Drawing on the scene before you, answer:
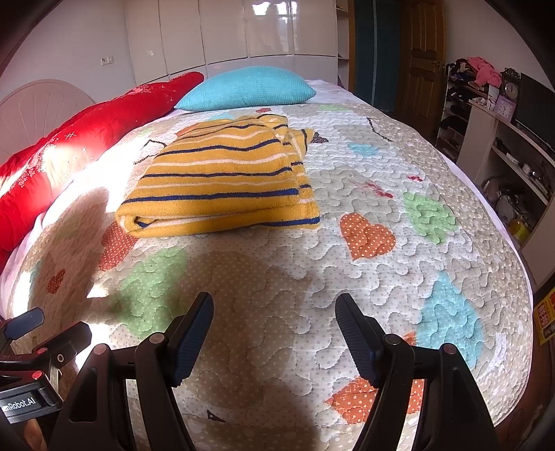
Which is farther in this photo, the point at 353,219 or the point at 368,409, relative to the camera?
the point at 353,219

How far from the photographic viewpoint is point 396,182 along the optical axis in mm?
254

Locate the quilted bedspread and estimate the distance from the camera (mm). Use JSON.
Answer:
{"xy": [381, 284], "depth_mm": 157}

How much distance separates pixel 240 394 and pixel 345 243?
154mm

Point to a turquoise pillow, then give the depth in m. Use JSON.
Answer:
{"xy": [246, 88], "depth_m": 0.512}

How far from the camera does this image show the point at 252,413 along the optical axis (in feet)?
0.35

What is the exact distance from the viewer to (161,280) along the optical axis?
0.567 ft

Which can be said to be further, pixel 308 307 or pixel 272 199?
pixel 272 199

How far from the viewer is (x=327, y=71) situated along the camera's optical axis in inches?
61.46

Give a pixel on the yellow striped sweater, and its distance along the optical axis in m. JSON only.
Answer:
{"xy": [221, 180], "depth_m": 0.205}

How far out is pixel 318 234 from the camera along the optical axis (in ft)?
0.66

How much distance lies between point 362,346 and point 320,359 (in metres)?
0.07

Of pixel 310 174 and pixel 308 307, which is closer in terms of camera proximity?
pixel 308 307

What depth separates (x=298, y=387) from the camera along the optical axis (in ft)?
0.38

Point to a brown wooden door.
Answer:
[423, 59]

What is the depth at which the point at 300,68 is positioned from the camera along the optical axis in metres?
1.55

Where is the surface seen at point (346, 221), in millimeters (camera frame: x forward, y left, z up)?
(207, -73, 17)

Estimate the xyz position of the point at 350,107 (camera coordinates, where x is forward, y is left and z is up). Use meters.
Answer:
(0.492, -0.216, 0.370)

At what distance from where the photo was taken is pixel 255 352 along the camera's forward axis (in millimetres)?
133

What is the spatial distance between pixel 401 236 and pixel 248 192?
157mm

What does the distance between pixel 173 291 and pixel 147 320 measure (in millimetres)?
36
